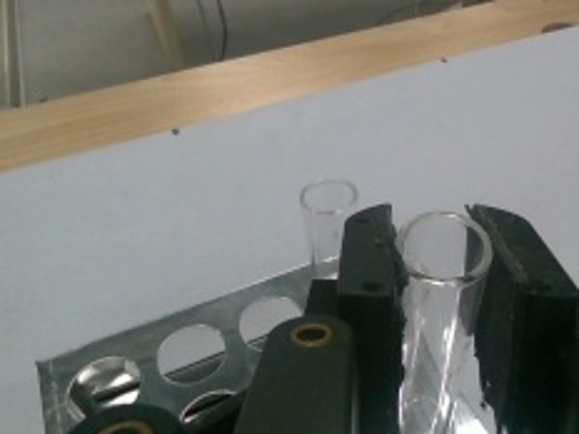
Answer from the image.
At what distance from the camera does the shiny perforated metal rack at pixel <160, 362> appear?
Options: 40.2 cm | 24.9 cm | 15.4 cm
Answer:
15.4 cm
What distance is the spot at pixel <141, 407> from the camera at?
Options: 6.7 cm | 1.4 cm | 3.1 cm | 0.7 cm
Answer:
6.7 cm
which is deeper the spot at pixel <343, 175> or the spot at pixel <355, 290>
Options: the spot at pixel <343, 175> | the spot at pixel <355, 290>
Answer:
the spot at pixel <343, 175>
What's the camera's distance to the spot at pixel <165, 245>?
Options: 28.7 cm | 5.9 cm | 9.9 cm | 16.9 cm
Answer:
28.7 cm
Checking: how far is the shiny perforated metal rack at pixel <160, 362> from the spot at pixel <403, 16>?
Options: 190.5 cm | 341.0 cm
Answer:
190.5 cm
